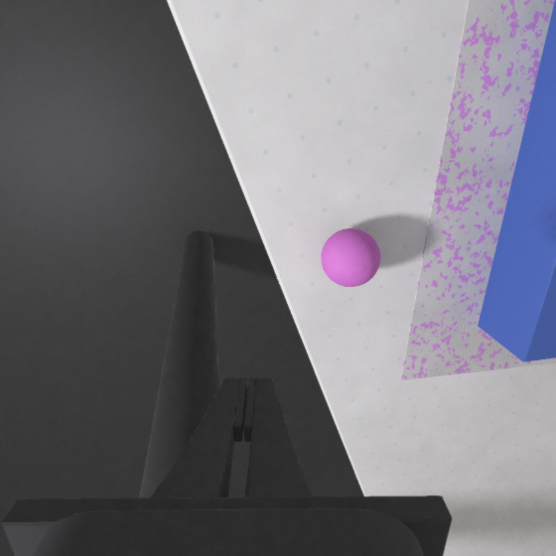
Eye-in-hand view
How far is it from the fingertips to the ball?
(A) 140 mm
(B) 269 mm
A
How far is it from the fingertips to pixel [548, 304]?
(A) 252 mm
(B) 509 mm
A
How far is it from the fingertips to pixel [532, 146]?
(A) 398 mm
(B) 272 mm
B
How far is it from the fingertips to pixel [504, 258]?
(A) 265 mm
(B) 152 mm
A
